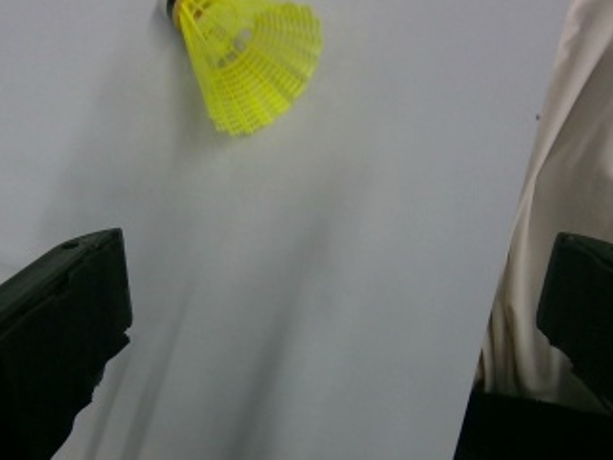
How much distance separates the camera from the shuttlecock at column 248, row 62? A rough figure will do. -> The range from the camera to the shuttlecock at column 248, row 62 is 8 inches.
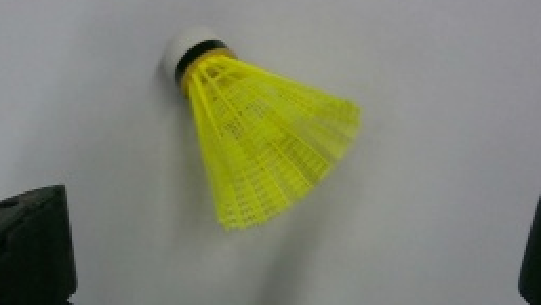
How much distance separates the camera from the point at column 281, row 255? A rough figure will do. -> The range from the camera to the point at column 281, row 255 is 8 inches.
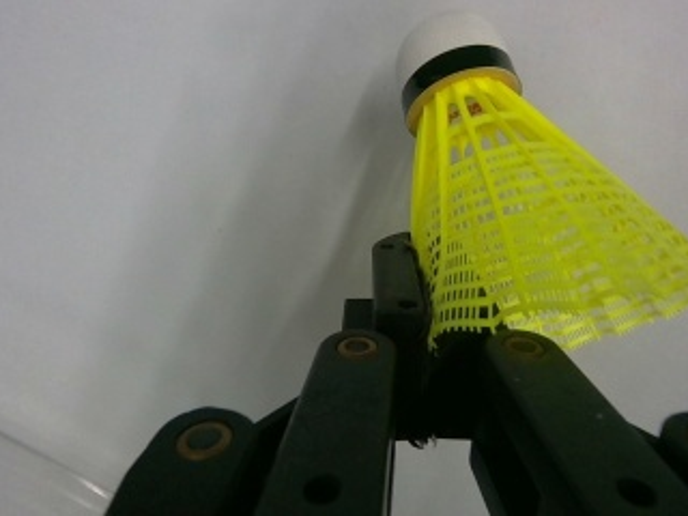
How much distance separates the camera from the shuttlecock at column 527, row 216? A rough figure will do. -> The range from the camera to the shuttlecock at column 527, row 216 is 3 inches.
